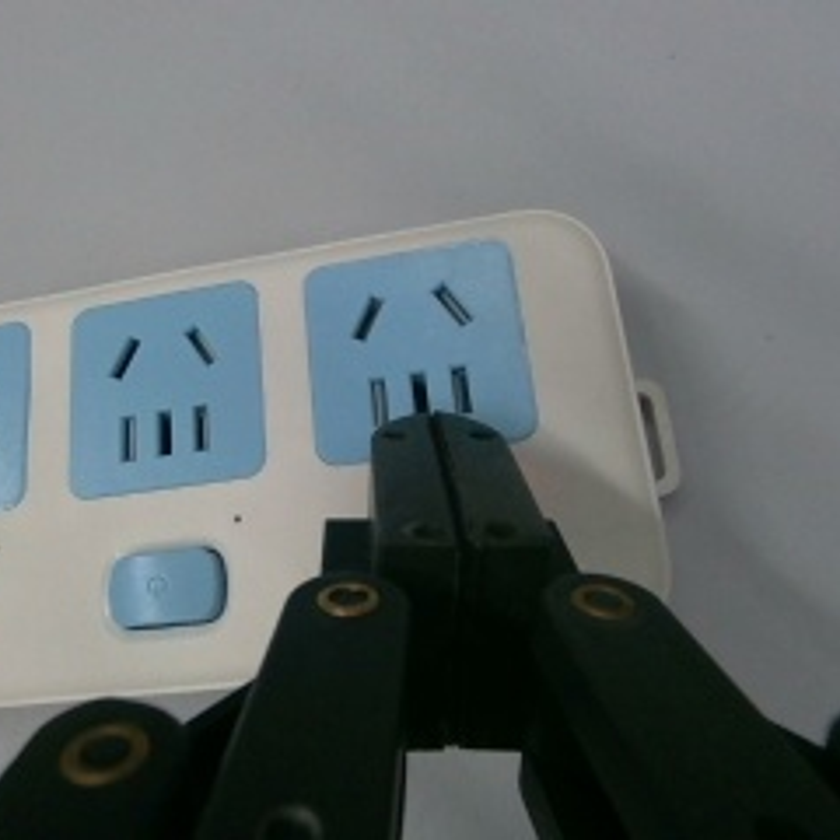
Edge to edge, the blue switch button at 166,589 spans eleven millimetres.
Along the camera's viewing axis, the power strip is one hundred twenty-six millimetres out.
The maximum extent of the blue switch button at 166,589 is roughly eighteen millimetres.
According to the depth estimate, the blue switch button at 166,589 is one hundred sixteen millimetres from the camera.
